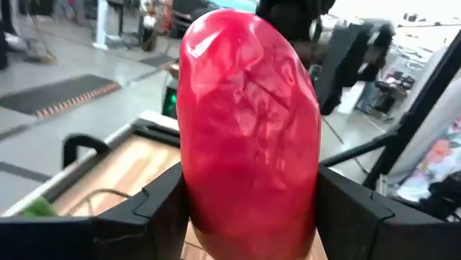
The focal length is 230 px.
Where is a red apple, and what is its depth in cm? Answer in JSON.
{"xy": [248, 130], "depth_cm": 7.7}
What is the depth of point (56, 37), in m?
4.509
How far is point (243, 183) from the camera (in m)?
0.079
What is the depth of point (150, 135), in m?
0.687
